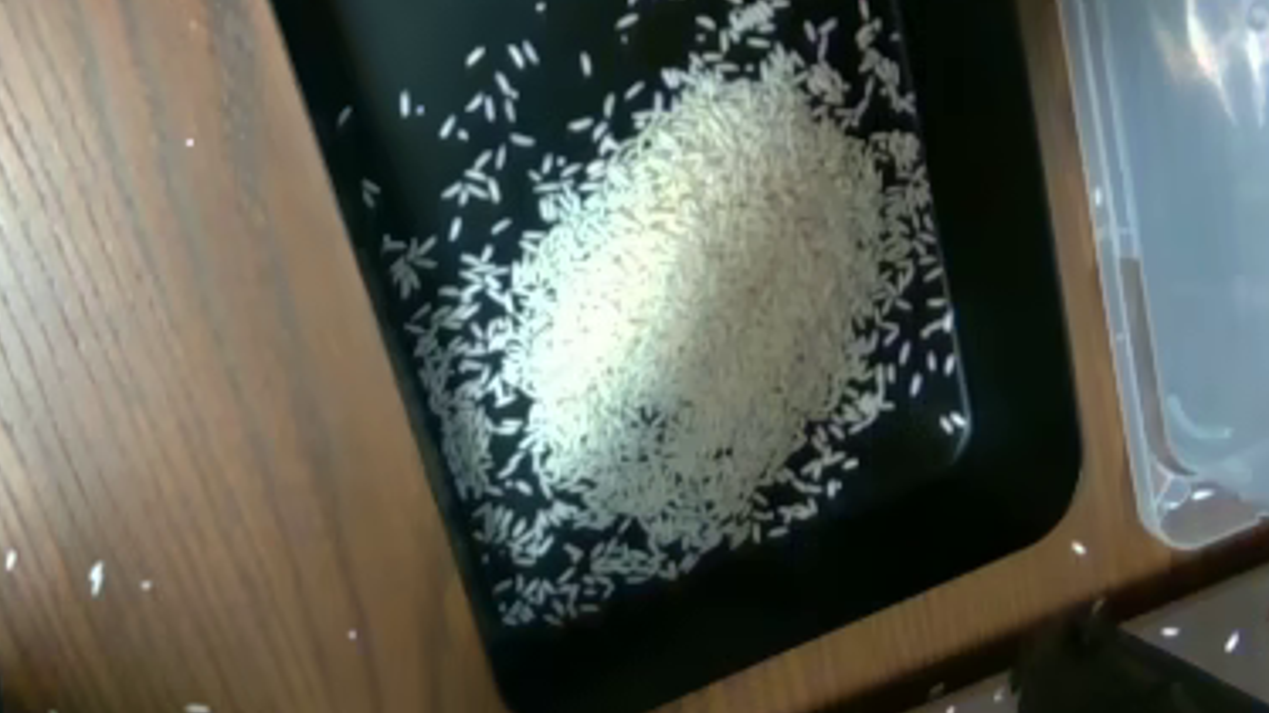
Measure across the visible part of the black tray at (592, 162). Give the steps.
True size ≈ 18.9 cm
Edge pixels: (354, 241), (1012, 24)
Size in the image = √((1012 − 354)² + (241 − 24)²) = 693 px
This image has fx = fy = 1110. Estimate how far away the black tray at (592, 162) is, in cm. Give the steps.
Distance from the camera = focal length × true size / size in the image = 1110 × 18.9 / 693 = 30.3 cm
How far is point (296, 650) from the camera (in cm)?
32.5
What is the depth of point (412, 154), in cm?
29.9
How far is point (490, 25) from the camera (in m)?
0.296
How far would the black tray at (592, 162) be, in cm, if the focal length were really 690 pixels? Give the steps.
Distance from the camera = focal length × true size / size in the image = 690 × 18.9 / 693 = 18.8 cm
